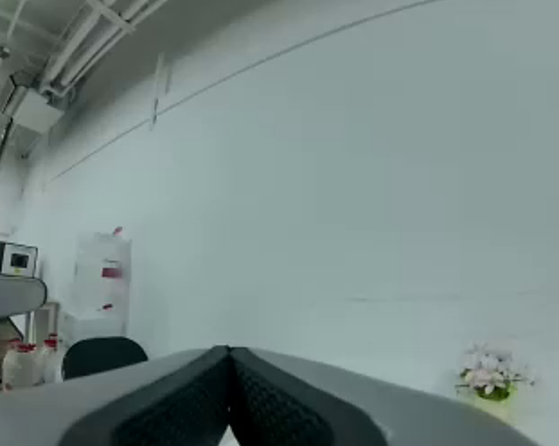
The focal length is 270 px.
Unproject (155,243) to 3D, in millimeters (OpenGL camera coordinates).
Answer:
(-635, -109, -1299)

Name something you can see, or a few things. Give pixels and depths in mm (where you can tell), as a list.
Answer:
- flowers (495, 378)
- chair (106, 356): 931 mm

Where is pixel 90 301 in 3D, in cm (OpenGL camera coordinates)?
(-98.7, -42.7, -119.7)

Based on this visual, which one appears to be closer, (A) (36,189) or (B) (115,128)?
(B) (115,128)

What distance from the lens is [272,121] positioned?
1.107 m

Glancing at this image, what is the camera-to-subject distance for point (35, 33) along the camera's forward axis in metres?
1.656

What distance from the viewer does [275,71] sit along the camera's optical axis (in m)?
1.160

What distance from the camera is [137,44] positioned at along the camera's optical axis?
2073 mm

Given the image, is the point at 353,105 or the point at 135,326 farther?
the point at 135,326

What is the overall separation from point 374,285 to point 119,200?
1.568m

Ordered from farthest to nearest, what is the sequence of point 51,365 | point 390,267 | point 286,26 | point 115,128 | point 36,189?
1. point 36,189
2. point 115,128
3. point 51,365
4. point 286,26
5. point 390,267

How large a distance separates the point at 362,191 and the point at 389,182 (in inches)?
3.49

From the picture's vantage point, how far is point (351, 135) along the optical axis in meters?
0.930

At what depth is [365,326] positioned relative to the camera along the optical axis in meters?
0.780

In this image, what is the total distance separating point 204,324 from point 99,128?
206.0 centimetres

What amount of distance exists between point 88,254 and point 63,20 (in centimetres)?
232.6

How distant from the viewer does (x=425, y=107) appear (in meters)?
0.826

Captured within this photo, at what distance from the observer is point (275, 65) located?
3.833 ft
